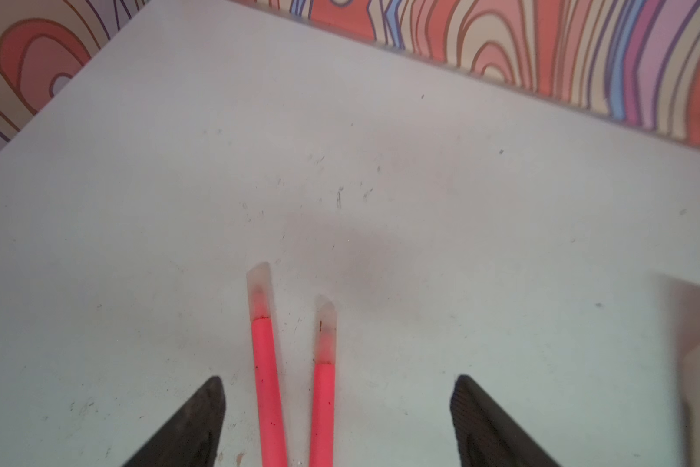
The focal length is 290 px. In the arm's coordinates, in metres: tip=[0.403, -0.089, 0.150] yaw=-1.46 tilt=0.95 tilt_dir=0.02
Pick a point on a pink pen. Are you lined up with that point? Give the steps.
Pink pen: at (322, 438)
Where the gripper would land if it went straight down: (313, 394)
Gap right in the picture ~ 0.006 m
Gap up in the picture ~ -0.023 m
Picture right, in the arm's axes = (cos(yaw), sin(yaw)) = (cos(-1.46), sin(-1.46)) = (0.111, -0.994)
Picture up, in the arm's axes = (-sin(yaw), cos(yaw)) = (0.994, 0.111)
Move = gap right * picture right + gap up * picture up = 0.006 * (0.111, -0.994) + (-0.023) * (0.994, 0.111) = (-0.022, -0.009) m
Goal = tip + move = (0.403, -0.089) + (-0.022, -0.009) = (0.381, -0.098) m
Length of the move = sqrt((-0.022)**2 + (-0.009)**2) = 0.024 m
Lined up (within 0.02 m)? 0.024 >= 0.02, so no
